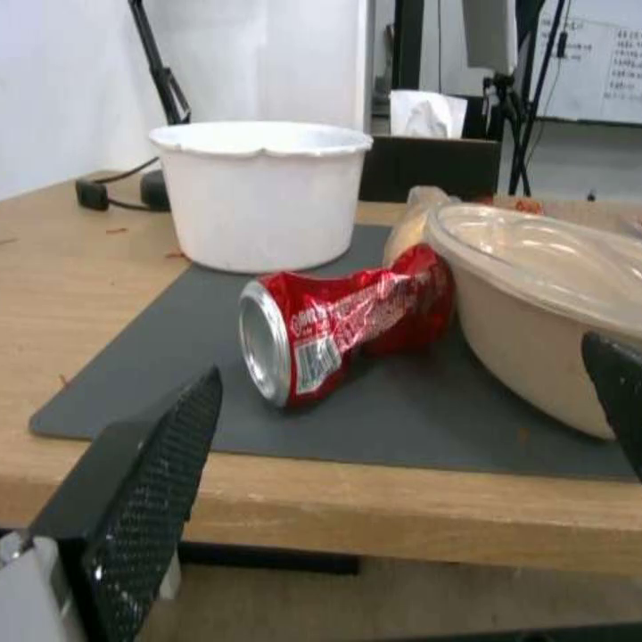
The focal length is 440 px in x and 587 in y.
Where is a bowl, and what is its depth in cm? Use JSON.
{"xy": [263, 193], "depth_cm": 38.1}
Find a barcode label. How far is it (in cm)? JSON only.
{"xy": [316, 358], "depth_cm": 24.1}
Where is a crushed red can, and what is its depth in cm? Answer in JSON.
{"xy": [305, 326], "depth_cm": 23.7}
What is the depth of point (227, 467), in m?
0.22
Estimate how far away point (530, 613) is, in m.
1.05
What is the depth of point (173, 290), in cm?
38.6
